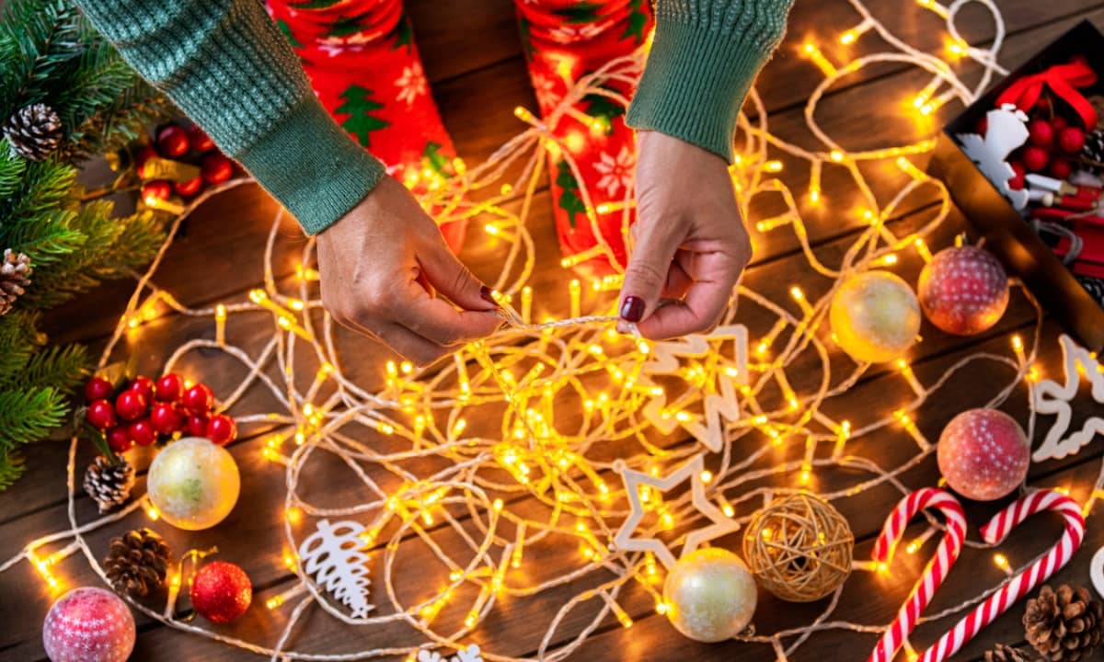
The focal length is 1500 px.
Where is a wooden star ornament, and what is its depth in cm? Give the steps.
Position in the image: (663, 486)
Edges: (629, 509), (734, 519)
Span in the image = √((734 - 629)² + (519 - 509)²) = 105 px
Real span ≈ 7.6 cm
Depth = focal length · real span / span in the image = 1500 · 7.6 / 105 = 108.6 cm
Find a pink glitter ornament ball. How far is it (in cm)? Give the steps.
Position in the image: (962, 291)
Edges: (918, 285), (1006, 296)
Span in the image = √((1006 - 918)² + (296 - 285)²) = 89 px
Real span ≈ 6.6 cm
Depth = focal length · real span / span in the image = 1500 · 6.6 / 89 = 111.2 cm
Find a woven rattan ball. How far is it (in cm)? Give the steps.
Position in the image: (799, 547)
Edges: (747, 525), (850, 570)
Span in the image = √((850 - 747)² + (570 - 525)²) = 112 px
Real span ≈ 7.8 cm
Depth = focal length · real span / span in the image = 1500 · 7.8 / 112 = 104.5 cm
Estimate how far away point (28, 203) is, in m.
1.059
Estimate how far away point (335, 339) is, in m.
1.173
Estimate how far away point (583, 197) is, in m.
1.131
